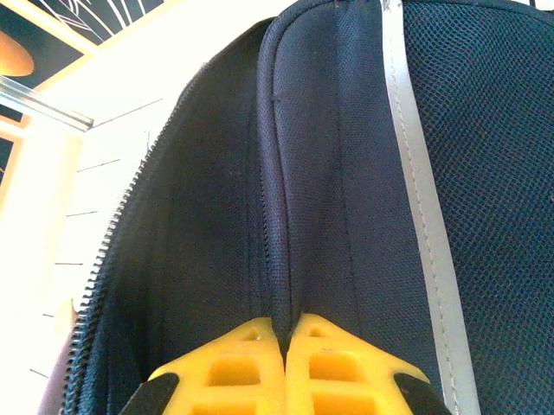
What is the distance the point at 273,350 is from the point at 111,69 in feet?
2.20

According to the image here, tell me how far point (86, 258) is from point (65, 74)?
34.5 cm

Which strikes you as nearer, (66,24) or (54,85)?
(66,24)

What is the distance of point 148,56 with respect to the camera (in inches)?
22.14

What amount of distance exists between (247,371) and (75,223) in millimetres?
730

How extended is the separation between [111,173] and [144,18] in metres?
0.29

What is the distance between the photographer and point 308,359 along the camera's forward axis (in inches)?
2.71

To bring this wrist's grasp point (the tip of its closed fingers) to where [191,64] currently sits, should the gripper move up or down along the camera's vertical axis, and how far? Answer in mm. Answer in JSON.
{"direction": "up", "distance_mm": 282}

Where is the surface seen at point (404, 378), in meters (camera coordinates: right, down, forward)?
(0.023, 0.030, 0.061)

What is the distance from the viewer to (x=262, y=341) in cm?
7.6

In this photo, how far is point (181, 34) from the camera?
508 millimetres

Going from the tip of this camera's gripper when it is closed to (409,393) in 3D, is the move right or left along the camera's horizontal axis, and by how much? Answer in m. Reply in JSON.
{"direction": "right", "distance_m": 0.020}

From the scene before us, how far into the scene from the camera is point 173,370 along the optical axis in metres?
0.07

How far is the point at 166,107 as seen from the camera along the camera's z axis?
601 millimetres

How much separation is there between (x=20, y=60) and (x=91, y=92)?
120mm

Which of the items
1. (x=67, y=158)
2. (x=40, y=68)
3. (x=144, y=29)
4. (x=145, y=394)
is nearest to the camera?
(x=145, y=394)

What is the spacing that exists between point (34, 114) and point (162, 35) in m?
0.40

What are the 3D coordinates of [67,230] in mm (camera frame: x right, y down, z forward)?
(-431, 39, 697)

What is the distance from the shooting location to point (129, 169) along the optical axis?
61.7cm

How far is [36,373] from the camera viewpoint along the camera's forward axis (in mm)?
622

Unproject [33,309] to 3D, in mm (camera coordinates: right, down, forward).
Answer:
(-488, 198, 679)

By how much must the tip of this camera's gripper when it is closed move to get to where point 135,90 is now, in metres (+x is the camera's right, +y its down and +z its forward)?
(-0.277, -0.270, 0.569)

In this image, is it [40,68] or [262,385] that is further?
[40,68]

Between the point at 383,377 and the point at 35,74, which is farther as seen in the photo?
the point at 35,74

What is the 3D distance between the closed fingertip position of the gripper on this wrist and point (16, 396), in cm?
80.1

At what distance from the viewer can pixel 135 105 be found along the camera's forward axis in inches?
26.23

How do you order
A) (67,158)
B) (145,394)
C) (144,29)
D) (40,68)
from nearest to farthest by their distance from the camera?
(145,394), (144,29), (40,68), (67,158)
